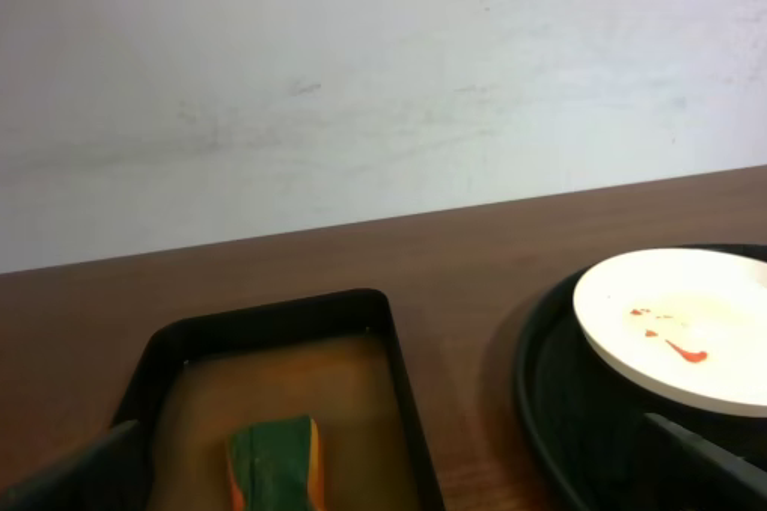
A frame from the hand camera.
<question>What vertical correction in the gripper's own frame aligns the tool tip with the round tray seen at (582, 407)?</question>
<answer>14.7 cm down</answer>
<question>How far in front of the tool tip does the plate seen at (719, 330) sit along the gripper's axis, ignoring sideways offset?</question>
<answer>Approx. 23.7 cm</answer>
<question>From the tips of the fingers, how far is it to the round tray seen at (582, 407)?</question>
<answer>Approx. 26.0 cm</answer>
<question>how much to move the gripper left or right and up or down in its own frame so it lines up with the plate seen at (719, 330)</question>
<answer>24.3 cm to the right and 12.7 cm down</answer>
